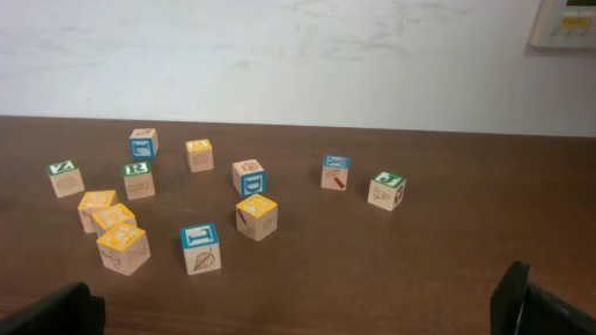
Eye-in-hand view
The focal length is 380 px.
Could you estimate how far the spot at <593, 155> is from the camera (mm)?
572 millimeters.
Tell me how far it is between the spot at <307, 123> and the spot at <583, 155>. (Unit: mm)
413 millimeters.
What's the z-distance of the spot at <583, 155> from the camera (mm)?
570 millimeters.
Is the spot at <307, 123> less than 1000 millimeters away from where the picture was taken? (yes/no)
Yes.
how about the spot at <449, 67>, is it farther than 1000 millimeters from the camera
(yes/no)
No.
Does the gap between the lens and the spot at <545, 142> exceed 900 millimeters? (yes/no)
No.
